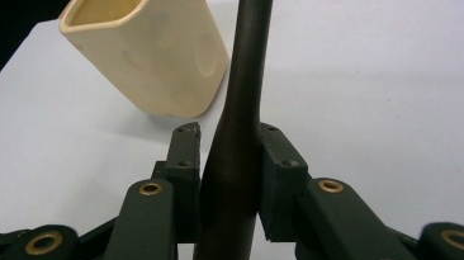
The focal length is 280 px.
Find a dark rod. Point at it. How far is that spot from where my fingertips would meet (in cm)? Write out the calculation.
Where the fingertips would meet: at (226, 168), depth ≈ 11.2 cm
Dark rod: at (230, 192), depth ≈ 8.6 cm
Forward = object depth − fingertip depth = 8.6 − 11.2 = -2.6 cm
Right of the fingertips ≈ -0.1 cm
Down from the fingertips ≈ 0.6 cm
Distance = √(forward² + right² + down²) = √((-2.6)² + (-0.1)² + 0.6²) = 2.7 cm
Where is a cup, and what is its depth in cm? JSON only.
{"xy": [148, 41], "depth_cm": 17.3}
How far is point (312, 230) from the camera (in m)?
0.07
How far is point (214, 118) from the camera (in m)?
0.24
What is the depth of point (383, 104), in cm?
18.9
